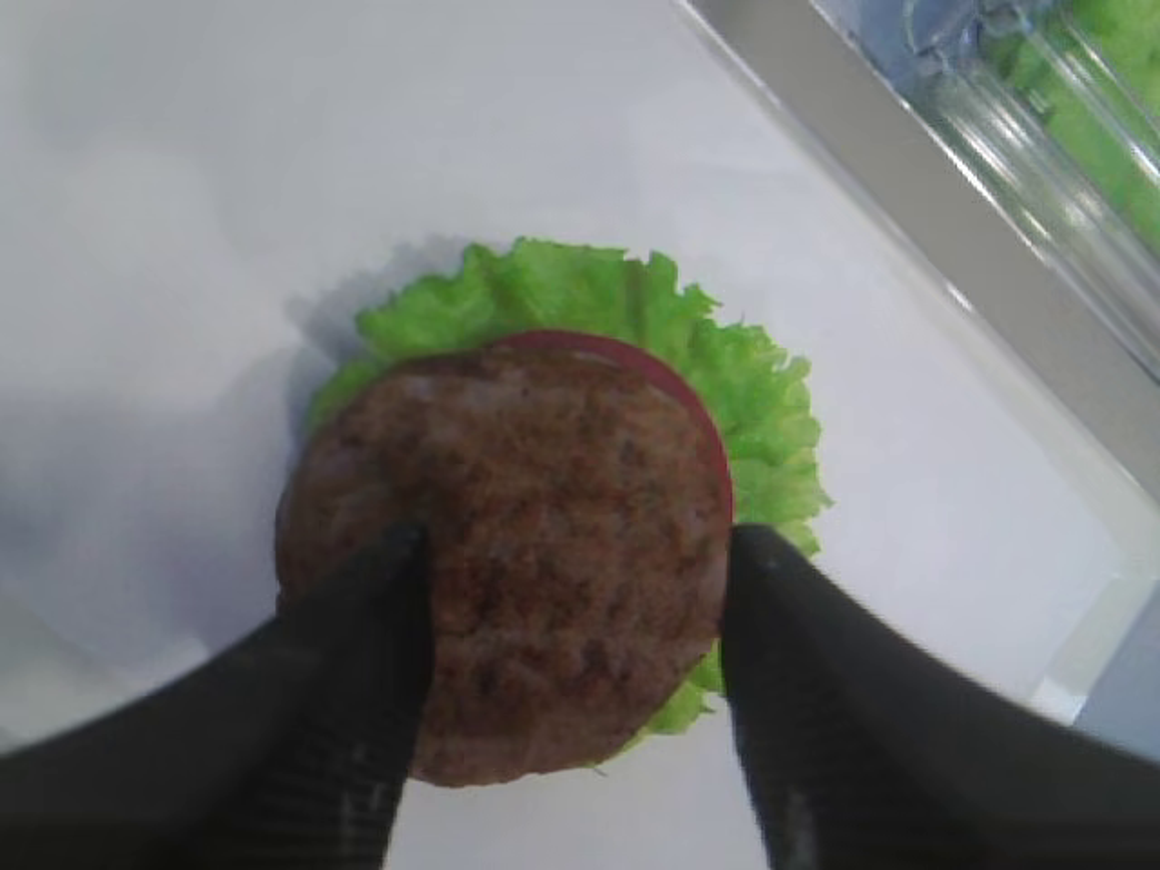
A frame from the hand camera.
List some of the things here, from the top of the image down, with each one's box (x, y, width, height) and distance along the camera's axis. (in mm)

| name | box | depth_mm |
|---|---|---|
| green lettuce leaf | [308, 239, 522, 511] | 203 |
| red tomato slice | [495, 330, 239, 188] | 189 |

